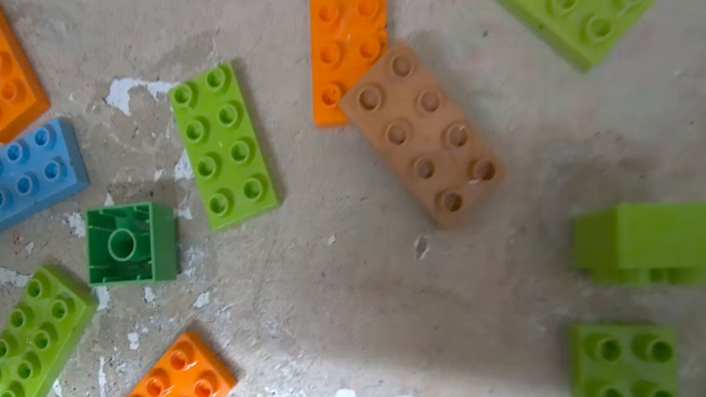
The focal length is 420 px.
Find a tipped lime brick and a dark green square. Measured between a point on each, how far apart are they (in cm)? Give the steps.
Tipped lime brick: at (652, 239), depth ≈ 13.2 cm
Dark green square: at (129, 242), depth ≈ 18.6 cm
Gap across the image ≈ 18.8 cm
Depth gap = 18.6 - 13.2 = 5.4 cm
Distance = √(gap across the image² + depth gap²) = √(18.8² + 5.4²) = 19.6 cm
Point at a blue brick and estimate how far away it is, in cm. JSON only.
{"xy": [23, 179], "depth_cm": 19.6}
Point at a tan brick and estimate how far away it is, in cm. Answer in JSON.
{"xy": [420, 133], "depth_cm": 15.9}
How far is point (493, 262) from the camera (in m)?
0.170
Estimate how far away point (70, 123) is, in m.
0.207
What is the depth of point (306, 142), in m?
0.185
